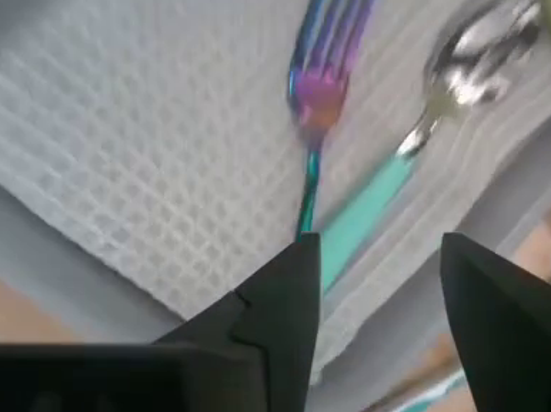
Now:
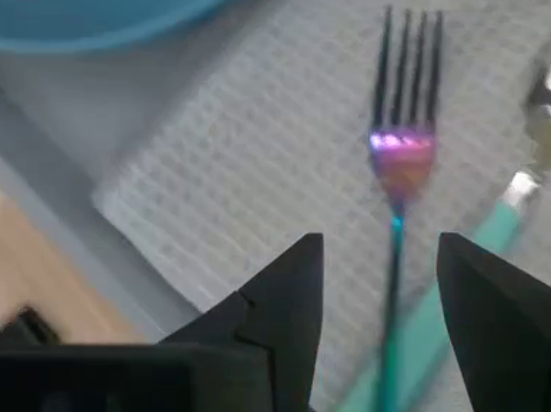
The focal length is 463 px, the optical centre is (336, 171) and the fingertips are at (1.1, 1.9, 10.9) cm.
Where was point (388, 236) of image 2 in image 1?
[299, 175]
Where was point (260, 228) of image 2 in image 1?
[164, 159]
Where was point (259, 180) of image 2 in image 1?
[163, 102]
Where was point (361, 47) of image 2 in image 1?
out of view
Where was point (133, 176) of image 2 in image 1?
out of view
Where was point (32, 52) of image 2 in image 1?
out of view
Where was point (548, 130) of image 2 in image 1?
[444, 89]
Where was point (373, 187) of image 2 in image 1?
[289, 125]
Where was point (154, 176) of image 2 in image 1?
[26, 87]
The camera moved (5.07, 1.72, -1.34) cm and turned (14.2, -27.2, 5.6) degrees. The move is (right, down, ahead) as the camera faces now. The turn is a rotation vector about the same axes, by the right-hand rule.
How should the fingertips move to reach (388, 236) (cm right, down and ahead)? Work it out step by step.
Match in image 1: (299, 175)
Lens distortion: small
With the camera's turn undone = (299, 175) rotated by (-14.2, 27.2, -5.6) degrees = (540, 292)
Disparity in x = 540 - 388 = 152 px
Pixels from centre = 540 - 336 = 204 px
Depth = (focal length * move right - pixels from centre * move ahead) / disparity = (463 * 5.07 - 204 * (-1.34)) / 152 = (2347.41 - (-273.36)) / 152 = 2620.77 / 152 = 17.2 cm
Right of the camera = (x - centre x) * depth / focal length = (388 - 336) * 17.2 / 463 = 1.9 cm
Down from the camera = (y - centre y) * depth / focal length = (236 - 171) * 17.2 / 463 = 2.4 cm
From the fingertips = (right, down, depth) - fingertips = (1.9, 2.4, 17.2) - (1.1, 1.9, 10.9) = (0.8, 0.5, 6.3) cm
Between the fingers? no
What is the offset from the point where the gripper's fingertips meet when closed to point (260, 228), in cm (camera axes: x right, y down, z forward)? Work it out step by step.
Match in image 1: (164, 159)
Lens distortion: small
With the camera's turn undone = (164, 159) rotated by (-14.2, 27.2, -5.6) degrees = (396, 281)
Disparity in x = 396 - 260 = 136 px
Pixels from centre = 396 - 336 = 60 px
Depth = (focal length * move right - pixels from centre * move ahead) / disparity = (463 * 5.07 - 60 * (-1.34)) / 136 = (2347.41 - (-80.4)) / 136 = 2427.81 / 136 = 17.9 cm
Right of the camera = (x - centre x) * depth / focal length = (260 - 336) * 17.9 / 463 = -2.9 cm
Down from the camera = (y - centre y) * depth / focal length = (228 - 171) * 17.9 / 463 = 2.2 cm
From the fingertips = (right, down, depth) - fingertips = (-2.9, 2.2, 17.9) - (1.1, 1.9, 10.9) = (-4.0, 0.3, 7.0) cm
Between the fingers? no
